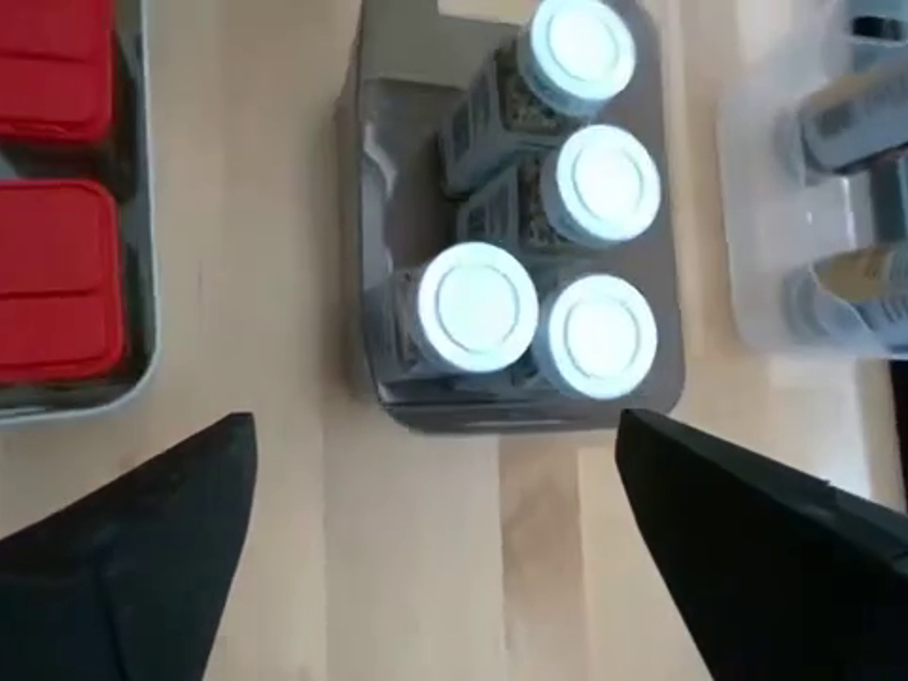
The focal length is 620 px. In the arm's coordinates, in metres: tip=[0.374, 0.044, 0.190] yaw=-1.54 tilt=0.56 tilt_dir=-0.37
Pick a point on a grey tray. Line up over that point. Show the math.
Grey tray: at (379, 360)
Where the gripper would land: (300, 437)
Gap right in the picture ~ 0.022 m
Gap up in the picture ~ 0.030 m
Picture right, in the arm's axes = (cos(yaw), sin(yaw)) = (cos(-1.54), sin(-1.54)) = (0.031, -1.000)
Picture up, in the arm's axes = (-sin(yaw), cos(yaw)) = (1.000, 0.031)
Move = gap right * picture right + gap up * picture up = 0.022 * (0.031, -1.000) + 0.030 * (1.000, 0.031) = (0.031, -0.021) m
Goal = tip + move = (0.374, 0.044) + (0.031, -0.021) = (0.405, 0.023) m
Length of the move = sqrt(0.031**2 + (-0.021)**2) = 0.037 m
Lined up already (within 0.02 m)? 0.037 >= 0.02, so no
